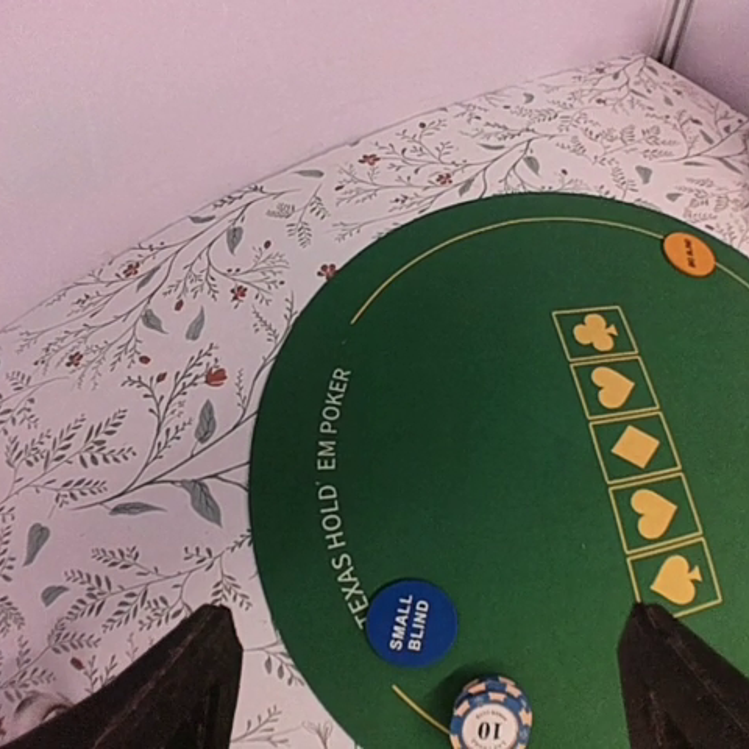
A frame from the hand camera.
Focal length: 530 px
Should the hand be moved left or right to match up with the blue button at x=409, y=617?
Left
How far must you still advance to be level with the blue button at x=409, y=617? Report lengths in centimeters.
~11.9 centimetres
